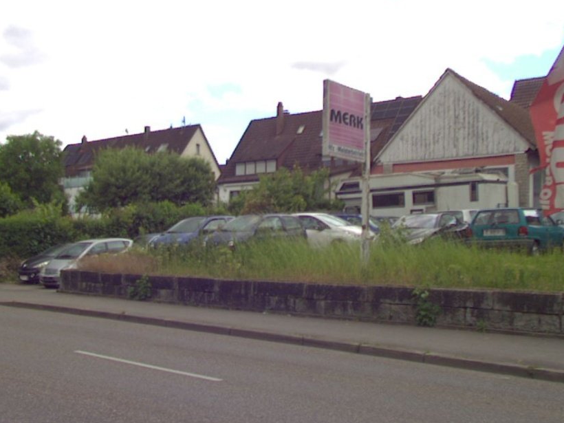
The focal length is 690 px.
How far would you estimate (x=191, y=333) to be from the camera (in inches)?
468

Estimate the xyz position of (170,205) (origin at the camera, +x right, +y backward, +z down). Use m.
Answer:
(-5.54, -33.66, -0.29)

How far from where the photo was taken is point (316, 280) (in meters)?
13.9

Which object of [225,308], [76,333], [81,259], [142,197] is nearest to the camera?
[76,333]

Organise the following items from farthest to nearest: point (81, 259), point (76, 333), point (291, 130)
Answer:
point (291, 130) > point (81, 259) > point (76, 333)

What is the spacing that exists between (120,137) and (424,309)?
215 feet

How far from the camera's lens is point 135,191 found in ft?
114

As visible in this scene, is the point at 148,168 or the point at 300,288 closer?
the point at 300,288

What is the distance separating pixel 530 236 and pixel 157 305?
8.91 meters

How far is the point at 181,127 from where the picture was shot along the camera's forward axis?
6840 centimetres

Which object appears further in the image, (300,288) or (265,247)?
(265,247)

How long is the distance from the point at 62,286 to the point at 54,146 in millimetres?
47142

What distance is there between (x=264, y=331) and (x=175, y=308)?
4.46m

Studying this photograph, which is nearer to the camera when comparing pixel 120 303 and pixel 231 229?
pixel 120 303

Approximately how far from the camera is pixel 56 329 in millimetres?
12040

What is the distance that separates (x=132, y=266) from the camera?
17.8 m

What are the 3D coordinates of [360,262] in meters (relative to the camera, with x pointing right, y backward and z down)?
(1.53, -13.95, 1.00)

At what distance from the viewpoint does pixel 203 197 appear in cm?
3845

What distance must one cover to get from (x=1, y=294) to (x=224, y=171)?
132 feet

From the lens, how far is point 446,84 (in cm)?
3117

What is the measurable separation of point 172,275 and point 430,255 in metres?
6.14

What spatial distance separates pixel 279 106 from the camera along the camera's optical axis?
59.7 m

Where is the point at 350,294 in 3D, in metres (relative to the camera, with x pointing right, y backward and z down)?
(1.27, -13.12, 1.53)
